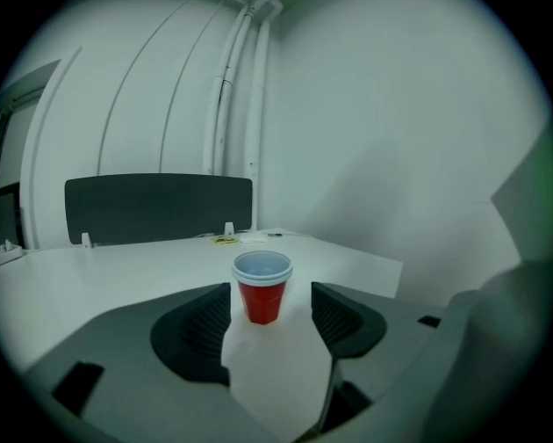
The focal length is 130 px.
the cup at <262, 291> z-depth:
13 centimetres
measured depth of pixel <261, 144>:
74 centimetres
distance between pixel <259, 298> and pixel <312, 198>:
60 centimetres
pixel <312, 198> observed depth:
67 centimetres
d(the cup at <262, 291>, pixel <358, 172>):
56 centimetres
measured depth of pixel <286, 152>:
78 centimetres
